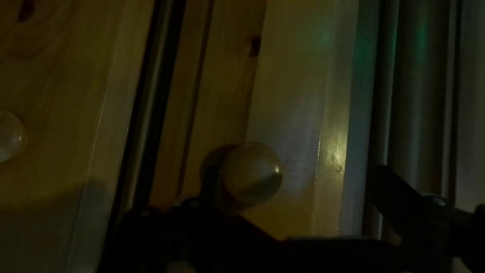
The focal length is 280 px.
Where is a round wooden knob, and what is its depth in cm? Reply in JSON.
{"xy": [251, 170], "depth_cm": 19.9}
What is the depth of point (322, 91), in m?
0.23
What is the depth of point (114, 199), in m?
0.24
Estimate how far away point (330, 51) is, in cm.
23.9
